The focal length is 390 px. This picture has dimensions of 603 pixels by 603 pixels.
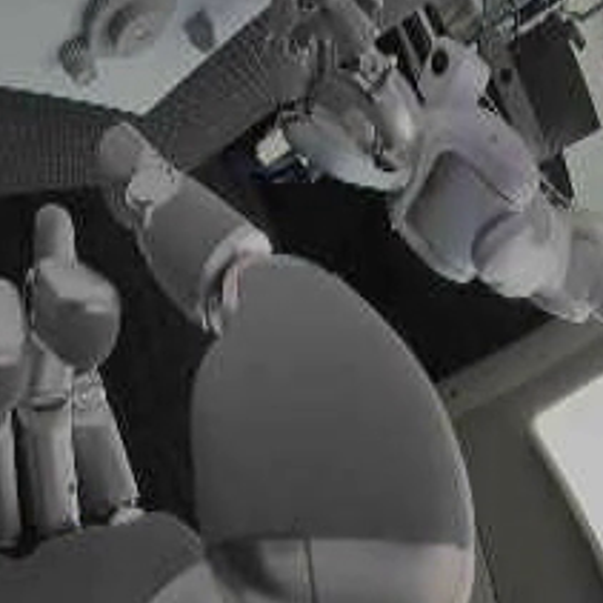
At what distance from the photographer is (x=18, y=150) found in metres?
0.237

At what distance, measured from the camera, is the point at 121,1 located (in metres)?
0.165

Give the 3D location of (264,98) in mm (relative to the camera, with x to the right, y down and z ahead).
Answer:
(-46, -259, 593)

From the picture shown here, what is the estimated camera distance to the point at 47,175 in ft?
1.027

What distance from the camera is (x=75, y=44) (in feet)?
0.575

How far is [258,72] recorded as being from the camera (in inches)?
18.51

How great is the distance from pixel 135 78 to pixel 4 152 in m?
0.120

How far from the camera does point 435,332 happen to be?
2.796 m

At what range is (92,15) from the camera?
0.164 metres

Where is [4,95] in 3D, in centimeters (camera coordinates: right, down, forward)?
(-17.3, -10.7, 17.3)

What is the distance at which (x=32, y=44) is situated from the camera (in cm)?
15.4

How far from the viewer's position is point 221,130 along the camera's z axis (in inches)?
23.68

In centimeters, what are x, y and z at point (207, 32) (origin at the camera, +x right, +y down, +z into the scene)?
(-5.8, -15.8, 25.2)

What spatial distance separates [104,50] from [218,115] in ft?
1.169
